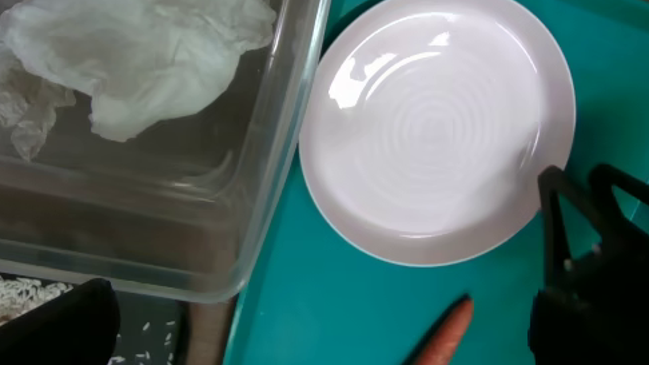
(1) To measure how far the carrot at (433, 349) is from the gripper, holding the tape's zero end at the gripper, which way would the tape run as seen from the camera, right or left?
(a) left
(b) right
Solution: (b) right
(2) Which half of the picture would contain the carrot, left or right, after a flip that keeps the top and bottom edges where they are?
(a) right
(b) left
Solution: (b) left
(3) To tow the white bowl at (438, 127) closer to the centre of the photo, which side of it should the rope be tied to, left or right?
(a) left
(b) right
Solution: (a) left
